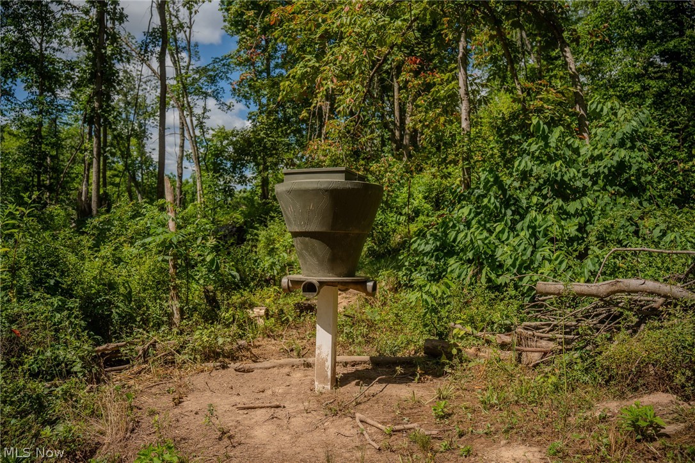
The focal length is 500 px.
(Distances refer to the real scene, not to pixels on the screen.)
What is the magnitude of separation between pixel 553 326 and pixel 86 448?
4045 millimetres

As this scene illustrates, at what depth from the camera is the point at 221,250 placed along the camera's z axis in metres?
7.11

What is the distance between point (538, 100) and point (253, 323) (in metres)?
5.04

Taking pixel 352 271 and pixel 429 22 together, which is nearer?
pixel 352 271

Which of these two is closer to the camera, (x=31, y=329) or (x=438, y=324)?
(x=31, y=329)

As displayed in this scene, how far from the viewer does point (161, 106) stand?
1546 centimetres

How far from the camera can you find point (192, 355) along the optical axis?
18.0 feet

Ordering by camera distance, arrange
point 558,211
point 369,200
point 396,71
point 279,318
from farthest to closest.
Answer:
point 396,71, point 279,318, point 558,211, point 369,200

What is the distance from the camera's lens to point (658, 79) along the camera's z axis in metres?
14.5

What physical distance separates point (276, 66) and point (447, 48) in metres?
7.00

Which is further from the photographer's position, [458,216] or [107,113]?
[107,113]

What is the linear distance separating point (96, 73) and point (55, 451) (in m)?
14.0

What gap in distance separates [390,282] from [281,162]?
8.08 meters

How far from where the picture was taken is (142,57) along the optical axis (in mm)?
18719

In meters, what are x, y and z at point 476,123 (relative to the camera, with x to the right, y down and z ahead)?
(2.10, -1.75, 8.12)

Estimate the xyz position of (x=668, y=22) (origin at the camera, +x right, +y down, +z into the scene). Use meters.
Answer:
(9.76, -6.35, 15.14)

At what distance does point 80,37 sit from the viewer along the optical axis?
15.1 m

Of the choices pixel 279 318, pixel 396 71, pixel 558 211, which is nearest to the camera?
pixel 558 211

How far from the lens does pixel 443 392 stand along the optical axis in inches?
168

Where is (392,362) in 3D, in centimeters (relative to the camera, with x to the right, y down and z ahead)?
(48, 140, 531)

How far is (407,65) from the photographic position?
8.53 metres

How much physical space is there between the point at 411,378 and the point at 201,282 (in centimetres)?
310

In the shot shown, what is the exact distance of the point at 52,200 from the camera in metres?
16.0
